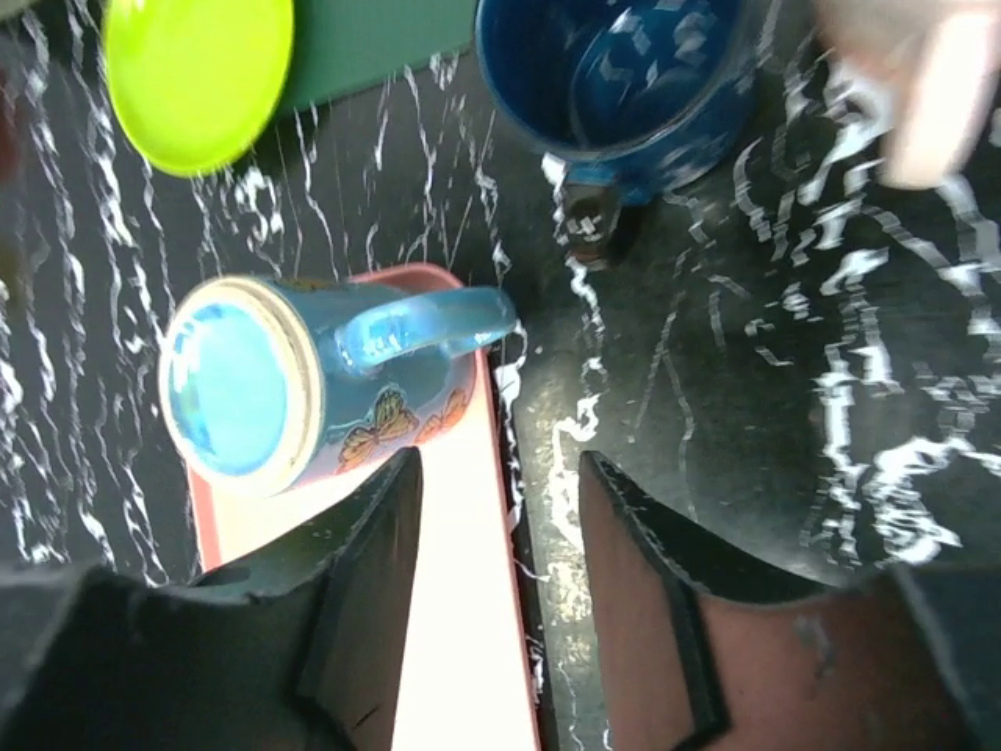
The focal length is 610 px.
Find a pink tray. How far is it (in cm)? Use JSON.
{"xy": [466, 687], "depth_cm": 32.8}
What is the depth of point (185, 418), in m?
0.233
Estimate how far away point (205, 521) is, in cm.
39.1
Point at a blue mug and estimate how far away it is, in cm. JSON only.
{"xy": [631, 89], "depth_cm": 26.3}
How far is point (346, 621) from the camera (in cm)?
8.1
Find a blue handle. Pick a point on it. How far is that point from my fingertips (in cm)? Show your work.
Where the fingertips would meet: at (499, 462), depth: about 14.9 cm
Blue handle: at (460, 321), depth: about 22.0 cm
Forward = object depth - fingertip depth = 22.0 - 14.9 = 7.1 cm
Right of the fingertips: about -1.5 cm
Down from the fingertips: about -4.1 cm
Straight-line distance = sqrt(forward^2 + right^2 + down^2) = sqrt(7.1^2 + (-1.5)^2 + (-4.1)^2) = 8.3 cm
